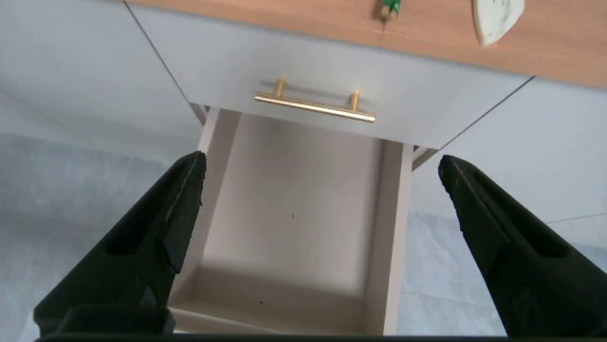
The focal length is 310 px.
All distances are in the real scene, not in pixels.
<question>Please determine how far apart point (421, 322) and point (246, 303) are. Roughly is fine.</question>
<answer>62 cm</answer>
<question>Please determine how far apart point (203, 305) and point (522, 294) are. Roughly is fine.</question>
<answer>55 cm</answer>
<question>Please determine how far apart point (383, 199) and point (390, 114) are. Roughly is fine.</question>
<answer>21 cm</answer>
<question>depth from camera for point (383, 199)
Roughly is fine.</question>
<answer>58 cm</answer>
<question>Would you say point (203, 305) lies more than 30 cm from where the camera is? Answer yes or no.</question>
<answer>yes</answer>
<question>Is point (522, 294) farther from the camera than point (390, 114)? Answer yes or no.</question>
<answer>no</answer>
